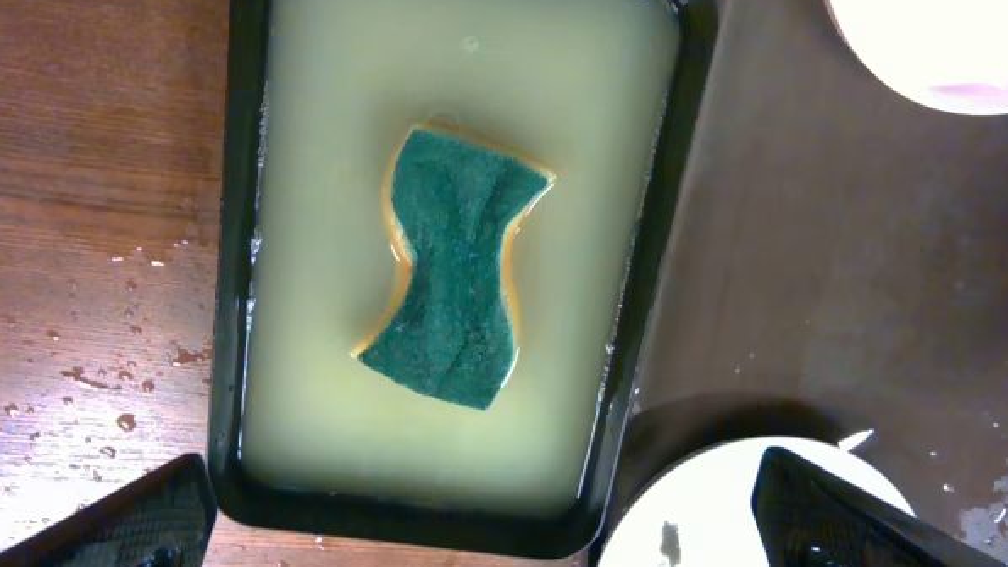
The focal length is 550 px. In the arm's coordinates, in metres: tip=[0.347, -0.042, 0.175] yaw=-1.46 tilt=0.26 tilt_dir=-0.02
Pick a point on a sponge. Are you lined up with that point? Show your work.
Sponge: pixel (465, 190)
Spot straight below the gripper: (473, 287)
Error right in the image ≈ -0.004 m
Error up in the image ≈ 0.046 m
Image right, in the arm's axes = (cos(yaw), sin(yaw)) = (cos(-1.46), sin(-1.46)) = (0.111, -0.994)
Image up, in the arm's axes = (-sin(yaw), cos(yaw)) = (0.994, 0.111)
Move = error right × image right + error up × image up = -0.004 × (0.111, -0.994) + 0.046 × (0.994, 0.111) = (0.045, 0.009) m
Target = tip + move = (0.347, -0.042) + (0.045, 0.009) = (0.392, -0.033) m
Length of the move = √(0.045² + 0.009²) = 0.046 m
Lined up (within 0.02 m)? 0.046 ≥ 0.02, so no
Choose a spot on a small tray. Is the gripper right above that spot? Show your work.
Small tray: pixel (258, 505)
Spot straight below the gripper: (473, 287)
Error right in the image ≈ -0.117 m
Error up in the image ≈ -0.125 m
Image right, in the arm's axes = (cos(yaw), sin(yaw)) = (cos(-1.46), sin(-1.46)) = (0.111, -0.994)
Image up, in the arm's axes = (-sin(yaw), cos(yaw)) = (0.994, 0.111)
Move = error right × image right + error up × image up = -0.117 × (0.111, -0.994) + (-0.125) × (0.994, 0.111) = (-0.137, 0.102) m
Target = tip + move = (0.347, -0.042) + (-0.137, 0.102) = (0.210, 0.060) m
Length of the move = √((-0.137)² + 0.102²) = 0.171 m
Lined up (within 0.02 m)? 0.171 ≥ 0.02, so no
